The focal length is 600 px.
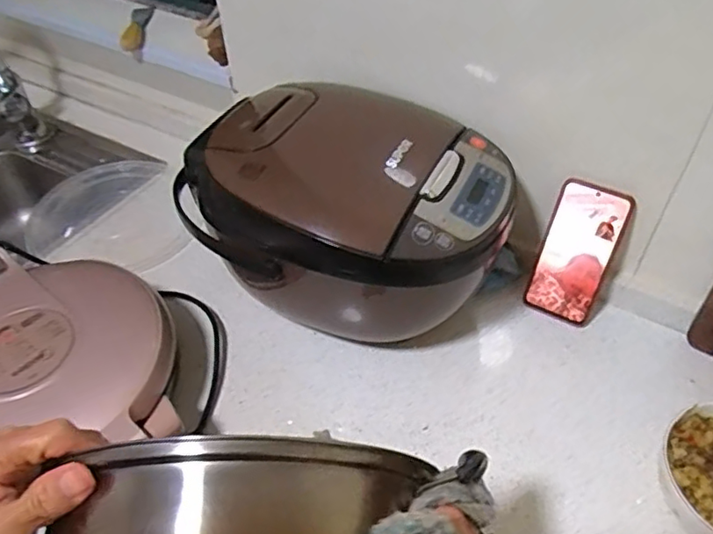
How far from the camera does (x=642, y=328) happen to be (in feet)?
2.323

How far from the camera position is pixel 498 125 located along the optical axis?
0.686m

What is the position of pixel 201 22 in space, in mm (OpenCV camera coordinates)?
(-250, -394, 960)

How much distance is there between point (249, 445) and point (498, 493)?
352 millimetres

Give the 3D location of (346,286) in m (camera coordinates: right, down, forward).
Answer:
(-0.012, 0.023, 0.704)

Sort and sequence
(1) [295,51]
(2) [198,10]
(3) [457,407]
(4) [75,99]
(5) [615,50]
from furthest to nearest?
1. (4) [75,99]
2. (2) [198,10]
3. (1) [295,51]
4. (3) [457,407]
5. (5) [615,50]

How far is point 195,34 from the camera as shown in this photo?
95.9 centimetres

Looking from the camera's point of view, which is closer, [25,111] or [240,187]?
[240,187]

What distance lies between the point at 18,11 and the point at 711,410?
121.2 centimetres

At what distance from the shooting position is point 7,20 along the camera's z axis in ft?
3.470

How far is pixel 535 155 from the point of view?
671mm

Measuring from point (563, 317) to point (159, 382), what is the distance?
0.462 m

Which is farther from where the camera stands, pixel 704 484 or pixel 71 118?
pixel 71 118

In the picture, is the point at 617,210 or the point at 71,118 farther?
the point at 71,118

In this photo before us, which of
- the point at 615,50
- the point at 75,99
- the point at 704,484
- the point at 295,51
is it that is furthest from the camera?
the point at 75,99

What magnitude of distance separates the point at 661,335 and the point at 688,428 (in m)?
0.183

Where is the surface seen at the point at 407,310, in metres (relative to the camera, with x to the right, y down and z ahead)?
(0.058, 0.049, 0.668)

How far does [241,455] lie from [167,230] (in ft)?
1.877

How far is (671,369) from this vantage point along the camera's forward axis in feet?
2.190

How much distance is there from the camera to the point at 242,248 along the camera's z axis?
0.607 meters

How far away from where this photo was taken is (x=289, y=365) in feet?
2.247

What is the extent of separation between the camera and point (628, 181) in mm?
630

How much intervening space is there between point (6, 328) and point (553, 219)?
592 millimetres
